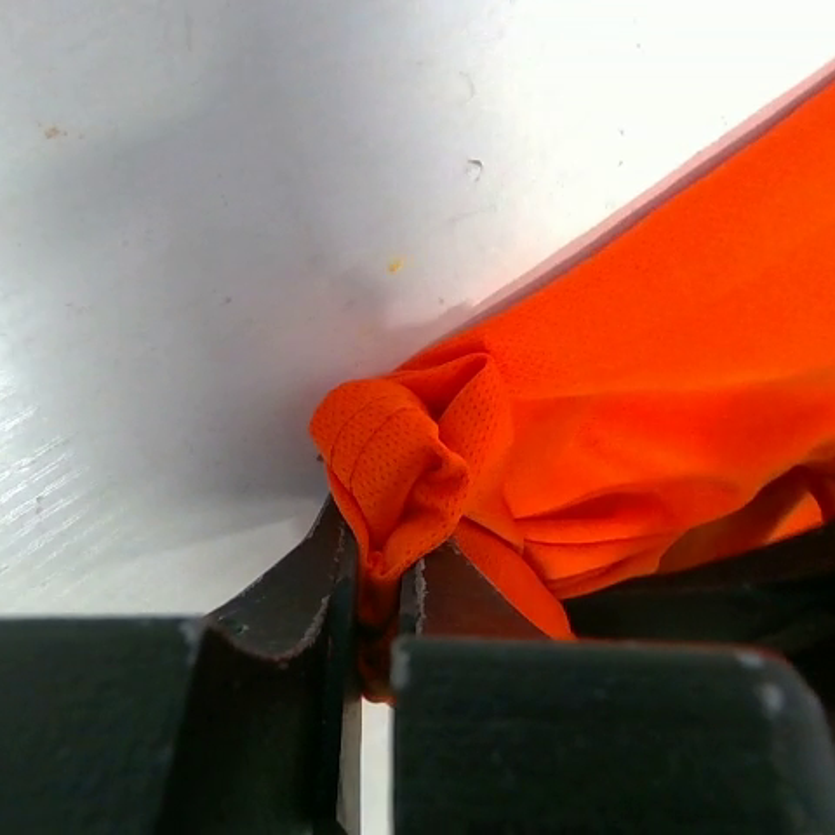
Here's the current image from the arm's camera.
> Hey, is the bright orange thin-fabric t-shirt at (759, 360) within 5 inches of your fingertips right now? Yes or no?
yes
